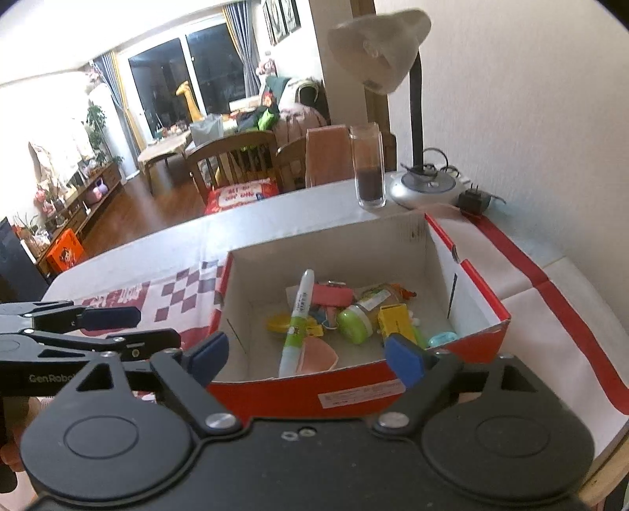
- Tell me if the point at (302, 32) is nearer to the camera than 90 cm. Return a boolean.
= false
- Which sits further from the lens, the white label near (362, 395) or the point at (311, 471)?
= white label near (362, 395)
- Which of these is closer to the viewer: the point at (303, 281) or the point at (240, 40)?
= point at (303, 281)
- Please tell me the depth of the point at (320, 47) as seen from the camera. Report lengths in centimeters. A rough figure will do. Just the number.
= 161
